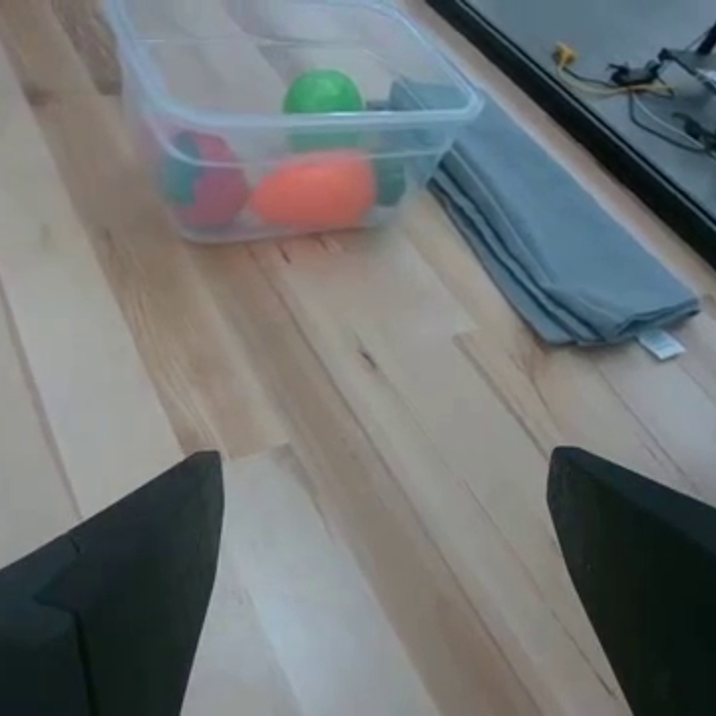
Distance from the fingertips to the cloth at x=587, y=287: 312 mm.
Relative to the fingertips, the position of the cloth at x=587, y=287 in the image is higher.
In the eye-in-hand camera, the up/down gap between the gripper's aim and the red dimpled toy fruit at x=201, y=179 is 30 mm up.
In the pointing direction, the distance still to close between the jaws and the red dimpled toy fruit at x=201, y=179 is 212 mm.
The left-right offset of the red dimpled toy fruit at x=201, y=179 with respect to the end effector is 68 mm to the left.
